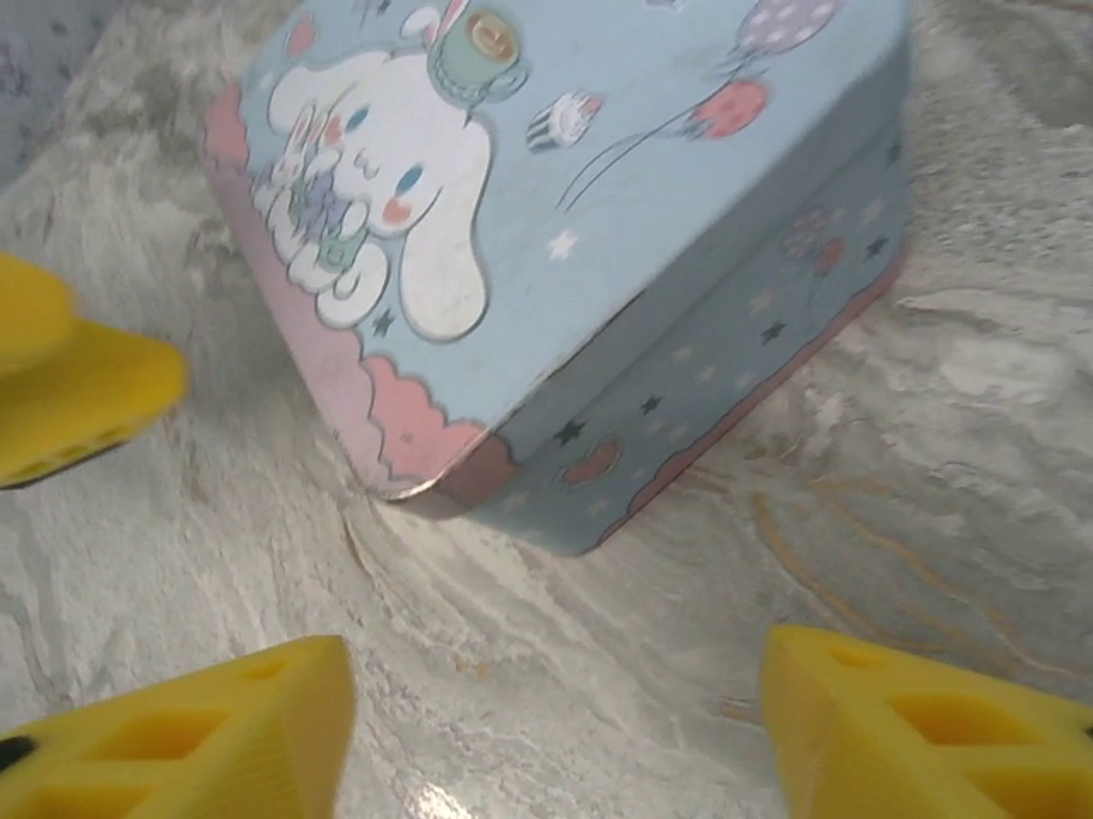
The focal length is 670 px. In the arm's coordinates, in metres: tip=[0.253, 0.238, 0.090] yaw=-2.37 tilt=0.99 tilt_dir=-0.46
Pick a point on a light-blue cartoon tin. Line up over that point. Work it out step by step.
Light-blue cartoon tin: pixel (549, 234)
Going straight down, the gripper lands at: (707, 690)
Offset right in the picture ≈ 0.002 m
Offset up in the picture ≈ 0.075 m
Picture right, in the arm's axes = (cos(yaw), sin(yaw)) = (cos(-2.37), sin(-2.37)) = (-0.717, -0.697)
Picture up, in the arm's axes = (-sin(yaw), cos(yaw)) = (0.697, -0.717)
Move = offset right × picture right + offset up × picture up = 0.002 × (-0.717, -0.697) + 0.075 × (0.697, -0.717) = (0.051, -0.055) m
Goal = tip + move = (0.253, 0.238) + (0.051, -0.055) = (0.304, 0.183) m
Length of the move = √(0.051² + (-0.055)²) = 0.075 m
Lined up before the move (within 0.02 m)? 0.075 ≥ 0.02, so no
